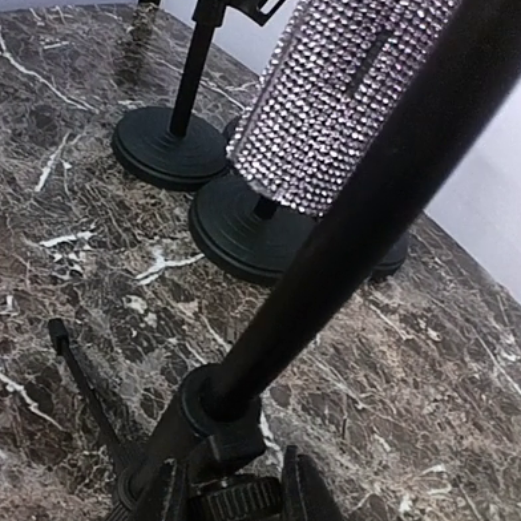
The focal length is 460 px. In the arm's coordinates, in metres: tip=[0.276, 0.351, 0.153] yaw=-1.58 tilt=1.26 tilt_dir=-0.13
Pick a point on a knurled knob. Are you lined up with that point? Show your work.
Knurled knob: pixel (234, 504)
Spot straight below the gripper: (233, 476)
Gap right in the image ≈ -0.006 m
Gap up in the image ≈ -0.011 m
Image right, in the arm's axes = (cos(yaw), sin(yaw)) = (cos(-1.58), sin(-1.58)) = (-0.009, -1.000)
Image up, in the arm's axes = (-sin(yaw), cos(yaw)) = (1.000, -0.009)
Move = gap right × image right + gap up × image up = -0.006 × (-0.009, -1.000) + (-0.011) × (1.000, -0.009) = (-0.011, 0.006) m
Target = tip + move = (0.276, 0.351) + (-0.011, 0.006) = (0.265, 0.357) m
Length of the move = √((-0.011)² + 0.006²) = 0.013 m
Lined up (within 0.02 m)? 0.013 < 0.02, so yes
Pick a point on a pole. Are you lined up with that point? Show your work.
Pole: pixel (351, 243)
Spot straight below the gripper: (233, 476)
Gap right in the image ≈ -0.009 m, ignoring height (the point only appears right of the landing spot because of the viewpoint)
Gap up in the image ≈ 0.009 m
Image right, in the arm's axes = (cos(yaw), sin(yaw)) = (cos(-1.58), sin(-1.58)) = (-0.009, -1.000)
Image up, in the arm's axes = (-sin(yaw), cos(yaw)) = (1.000, -0.009)
Move = gap right × image right + gap up × image up = -0.009 × (-0.009, -1.000) + 0.009 × (1.000, -0.009) = (0.009, 0.009) m
Target = tip + move = (0.276, 0.351) + (0.009, 0.009) = (0.285, 0.360) m
Length of the move = √(0.009² + 0.009²) = 0.013 m
Lined up (within 0.02 m)? 0.013 < 0.02, so yes
